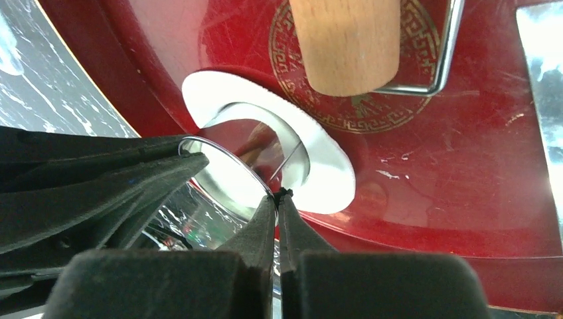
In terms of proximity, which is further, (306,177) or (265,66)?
(306,177)

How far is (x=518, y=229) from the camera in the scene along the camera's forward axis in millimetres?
137

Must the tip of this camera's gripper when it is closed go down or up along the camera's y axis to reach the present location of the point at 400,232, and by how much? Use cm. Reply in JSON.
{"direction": "down", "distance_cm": 2.8}

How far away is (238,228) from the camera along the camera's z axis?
33.1cm

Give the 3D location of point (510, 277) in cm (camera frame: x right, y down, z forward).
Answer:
(12.2, 6.1, 15.2)

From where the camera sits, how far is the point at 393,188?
15.7cm

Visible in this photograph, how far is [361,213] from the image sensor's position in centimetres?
18.9

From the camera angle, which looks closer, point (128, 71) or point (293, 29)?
point (293, 29)

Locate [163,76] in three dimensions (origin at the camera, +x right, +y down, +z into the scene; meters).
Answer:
(-0.073, -0.053, 0.178)

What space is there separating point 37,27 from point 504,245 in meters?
0.334

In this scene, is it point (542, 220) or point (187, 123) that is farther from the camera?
point (187, 123)

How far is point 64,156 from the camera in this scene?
0.386 feet

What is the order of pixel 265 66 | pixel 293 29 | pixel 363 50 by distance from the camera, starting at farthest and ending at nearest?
1. pixel 265 66
2. pixel 293 29
3. pixel 363 50

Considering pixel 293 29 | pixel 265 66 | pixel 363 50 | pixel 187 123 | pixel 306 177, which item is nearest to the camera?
pixel 363 50

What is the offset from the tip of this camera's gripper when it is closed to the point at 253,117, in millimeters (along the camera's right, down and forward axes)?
(-7, -41, 2)

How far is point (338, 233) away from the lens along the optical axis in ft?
0.726

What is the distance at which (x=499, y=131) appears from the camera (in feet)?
0.350

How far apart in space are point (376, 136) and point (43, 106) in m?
0.381

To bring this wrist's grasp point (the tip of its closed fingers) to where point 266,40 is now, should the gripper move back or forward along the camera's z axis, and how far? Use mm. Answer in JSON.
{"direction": "back", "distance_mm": 24}

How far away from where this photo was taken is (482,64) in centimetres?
9.3

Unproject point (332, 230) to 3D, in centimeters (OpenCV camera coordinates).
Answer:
(3.9, 5.3, 22.3)

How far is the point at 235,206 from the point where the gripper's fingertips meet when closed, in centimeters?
4.2

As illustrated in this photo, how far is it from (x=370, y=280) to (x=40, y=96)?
1.306ft

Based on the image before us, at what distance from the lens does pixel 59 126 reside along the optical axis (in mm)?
359
